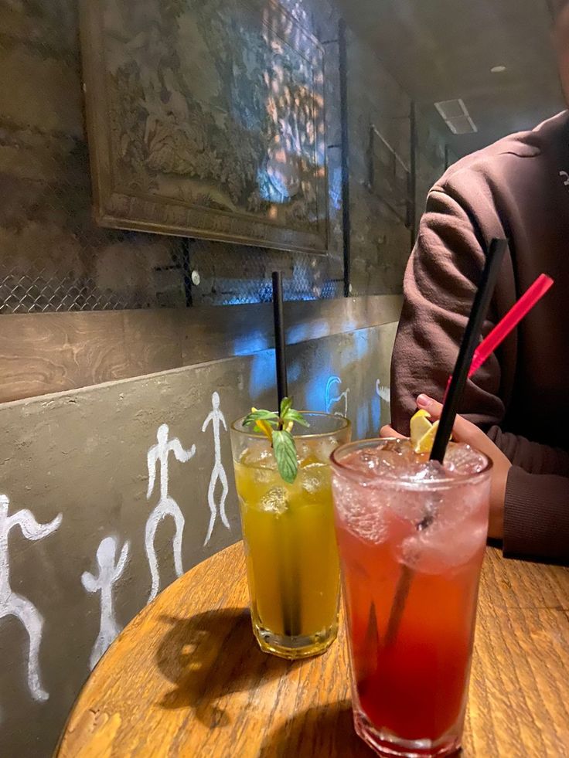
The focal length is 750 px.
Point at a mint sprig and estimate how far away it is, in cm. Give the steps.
Position in the image: (280, 435)
Edges: (270, 410), (294, 481)
Size in the image = sqrt((294 - 270)^2 + (481 - 410)^2) = 75 px
Actual size ≈ 4.4 cm
Distance = focal length * actual size / size in the image = 750 * 4.4 / 75 = 44.0 cm
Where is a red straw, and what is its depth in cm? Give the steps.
Position in the image: (509, 323)
Edges: (444, 395), (550, 277)
Size in the image = sqrt((550 - 444)^2 + (395 - 277)^2) = 159 px
Actual size ≈ 7.9 cm
Distance = focal length * actual size / size in the image = 750 * 7.9 / 159 = 37.3 cm
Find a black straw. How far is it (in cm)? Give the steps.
Position in the image: (450, 412)
Edges: (388, 644), (496, 242)
Size in the image = sqrt((496 - 388)^2 + (644 - 242)^2) = 416 px
Actual size ≈ 19.7 cm
Distance = focal length * actual size / size in the image = 750 * 19.7 / 416 = 35.5 cm
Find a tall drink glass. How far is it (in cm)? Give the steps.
Position in the image: (291, 536)
Edges: (294, 657), (303, 411)
Size in the image = sqrt((303 - 294)^2 + (657 - 411)^2) = 246 px
Actual size ≈ 14.5 cm
Distance = focal length * actual size / size in the image = 750 * 14.5 / 246 = 44.2 cm
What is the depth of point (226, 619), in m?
0.469
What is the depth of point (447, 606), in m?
0.363
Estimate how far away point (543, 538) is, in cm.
50.9
